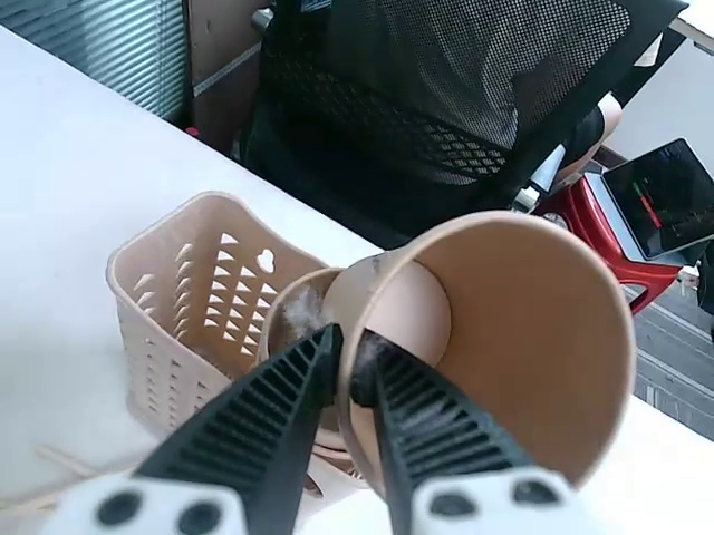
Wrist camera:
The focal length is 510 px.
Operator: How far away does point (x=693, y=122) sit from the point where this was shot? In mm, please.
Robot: approx. 1752 mm
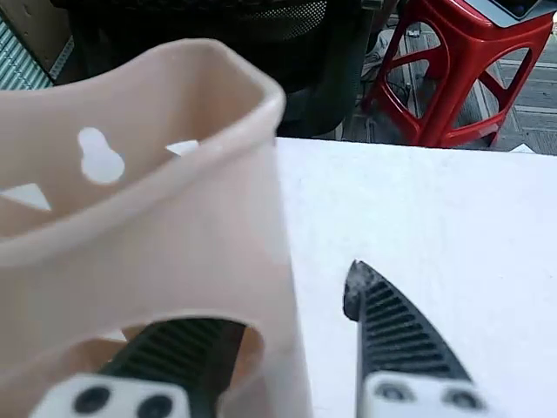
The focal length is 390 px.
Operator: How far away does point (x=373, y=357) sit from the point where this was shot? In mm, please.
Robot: approx. 88 mm
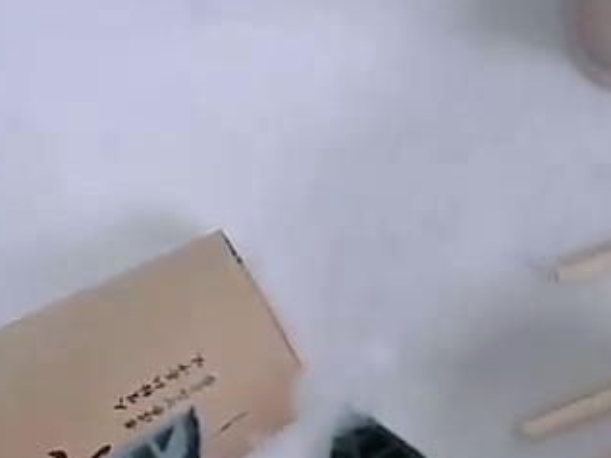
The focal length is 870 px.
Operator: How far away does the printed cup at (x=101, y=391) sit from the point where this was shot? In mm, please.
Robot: approx. 190 mm
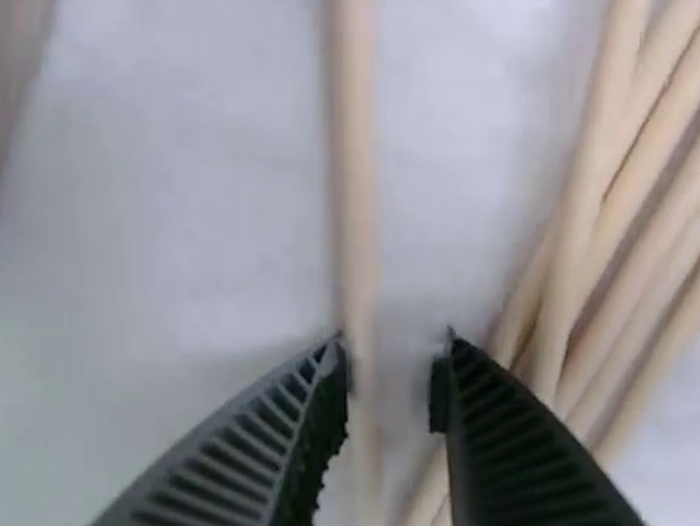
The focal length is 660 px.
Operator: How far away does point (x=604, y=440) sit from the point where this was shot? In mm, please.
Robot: approx. 138 mm
